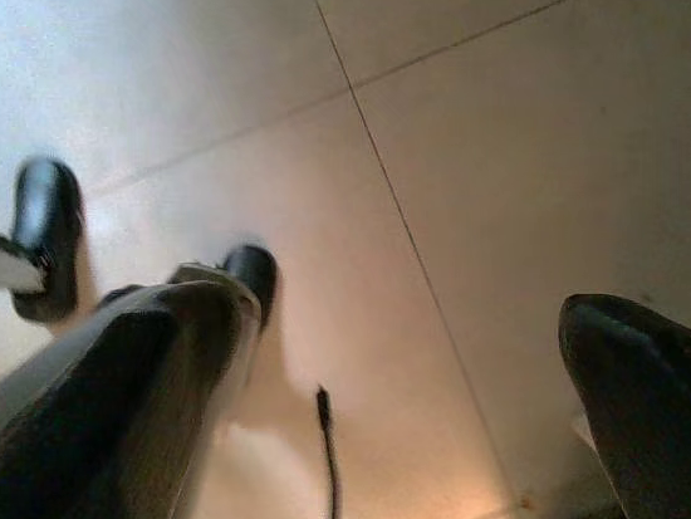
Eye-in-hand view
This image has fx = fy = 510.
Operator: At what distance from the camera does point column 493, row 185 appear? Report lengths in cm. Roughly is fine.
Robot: Point column 493, row 185 sits about 61 cm away.
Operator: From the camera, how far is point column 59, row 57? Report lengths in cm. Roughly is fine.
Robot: Point column 59, row 57 sits about 62 cm away.
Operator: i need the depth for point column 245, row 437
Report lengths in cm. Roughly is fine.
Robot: Estimated at 66 cm.
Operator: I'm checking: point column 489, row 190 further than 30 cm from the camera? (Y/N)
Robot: Y
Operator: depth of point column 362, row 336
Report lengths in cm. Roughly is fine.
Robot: Roughly 65 cm from the viewpoint.
